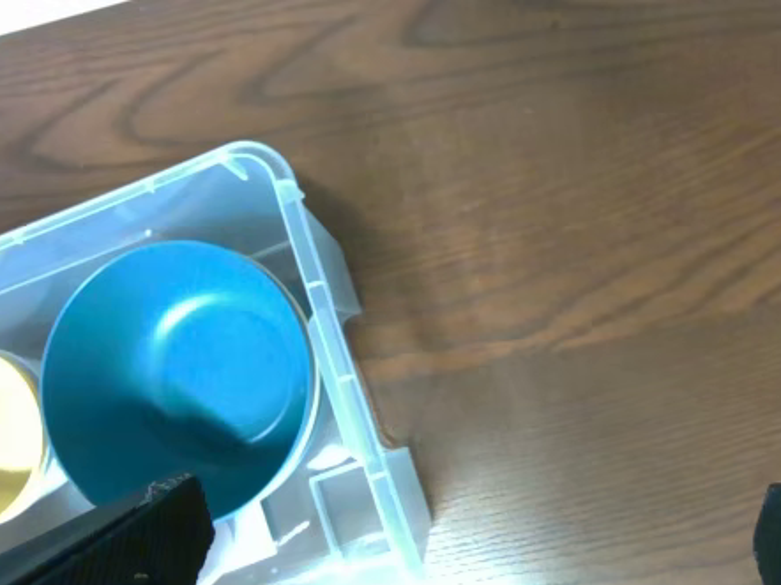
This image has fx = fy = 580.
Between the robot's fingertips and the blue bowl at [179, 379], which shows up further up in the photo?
the blue bowl at [179, 379]
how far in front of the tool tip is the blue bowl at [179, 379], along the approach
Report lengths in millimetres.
268
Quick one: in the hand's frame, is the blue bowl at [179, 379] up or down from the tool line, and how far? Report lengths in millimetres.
down by 133
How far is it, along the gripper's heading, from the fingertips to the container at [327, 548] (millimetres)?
233
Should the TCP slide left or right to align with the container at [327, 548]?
left
